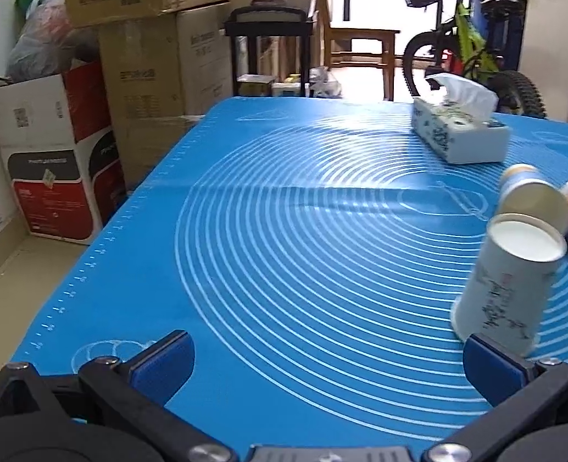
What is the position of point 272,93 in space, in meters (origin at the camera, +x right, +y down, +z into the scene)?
(-0.033, -0.339, 0.981)

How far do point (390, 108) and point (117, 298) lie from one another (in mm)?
544

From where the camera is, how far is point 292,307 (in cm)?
29.6

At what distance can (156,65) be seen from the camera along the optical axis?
0.87 metres

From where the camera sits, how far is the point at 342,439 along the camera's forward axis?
8.10 inches

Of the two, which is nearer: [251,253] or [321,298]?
[321,298]

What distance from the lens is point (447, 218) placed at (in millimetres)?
380

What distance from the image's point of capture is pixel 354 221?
1.258 ft

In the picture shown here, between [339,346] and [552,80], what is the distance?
1.68 m

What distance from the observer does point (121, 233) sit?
38.7 centimetres

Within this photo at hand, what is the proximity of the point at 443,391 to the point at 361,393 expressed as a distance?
0.05m

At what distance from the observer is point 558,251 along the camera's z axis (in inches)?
8.06

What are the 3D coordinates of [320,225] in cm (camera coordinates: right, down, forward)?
(3.4, -0.5, 38.1)

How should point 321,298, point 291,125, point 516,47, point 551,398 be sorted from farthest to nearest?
point 516,47 → point 291,125 → point 321,298 → point 551,398

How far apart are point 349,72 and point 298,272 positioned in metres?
2.34

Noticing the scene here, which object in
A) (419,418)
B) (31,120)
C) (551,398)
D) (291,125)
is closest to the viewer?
(551,398)

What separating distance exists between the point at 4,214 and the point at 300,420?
1.30 m

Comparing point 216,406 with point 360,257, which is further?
point 360,257

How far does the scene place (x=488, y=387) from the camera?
111 mm

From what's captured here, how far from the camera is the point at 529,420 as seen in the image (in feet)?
0.20

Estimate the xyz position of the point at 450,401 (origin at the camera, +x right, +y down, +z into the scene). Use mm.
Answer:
(98, 103, 217)

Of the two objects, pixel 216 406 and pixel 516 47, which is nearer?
pixel 216 406

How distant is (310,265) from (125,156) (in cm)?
86.8
